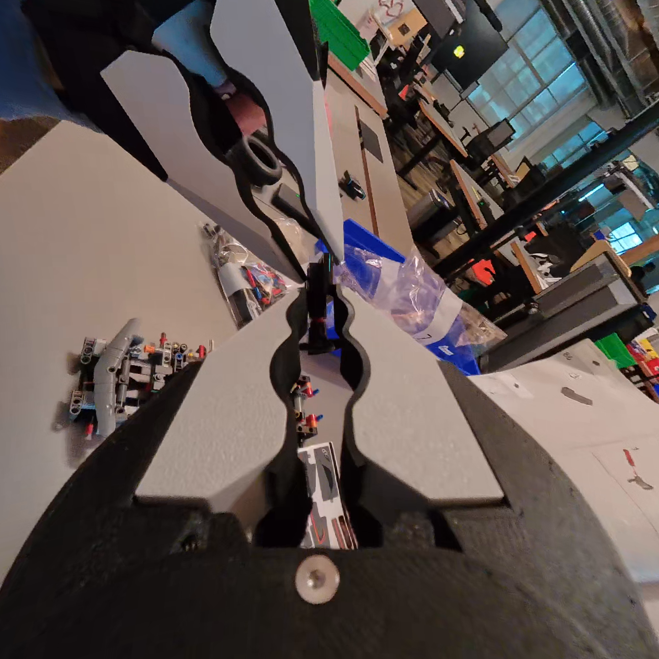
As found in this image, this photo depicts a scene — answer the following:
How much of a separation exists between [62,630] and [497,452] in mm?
72

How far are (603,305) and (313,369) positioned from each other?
0.546m

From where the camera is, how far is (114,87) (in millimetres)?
128

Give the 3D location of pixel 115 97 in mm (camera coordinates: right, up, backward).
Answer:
(-77, 83, -129)

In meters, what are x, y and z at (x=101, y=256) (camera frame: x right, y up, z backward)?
(-0.243, 0.078, -0.387)

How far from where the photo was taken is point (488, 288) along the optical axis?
2639mm

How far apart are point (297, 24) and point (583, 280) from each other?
0.846m

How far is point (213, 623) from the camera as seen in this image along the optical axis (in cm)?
4.5

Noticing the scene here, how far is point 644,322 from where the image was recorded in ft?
10.801

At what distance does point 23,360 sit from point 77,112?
0.673 feet

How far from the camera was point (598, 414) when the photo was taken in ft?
1.202

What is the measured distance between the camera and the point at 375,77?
1.897 meters

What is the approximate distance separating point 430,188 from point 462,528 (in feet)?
17.836

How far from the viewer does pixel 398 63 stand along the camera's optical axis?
486.3 centimetres

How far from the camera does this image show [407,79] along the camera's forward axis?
389.7cm

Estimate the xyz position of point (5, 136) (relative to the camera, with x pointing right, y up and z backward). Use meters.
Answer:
(-0.601, 0.360, -0.666)

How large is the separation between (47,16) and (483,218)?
2.743 meters

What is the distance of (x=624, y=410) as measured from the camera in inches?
14.47
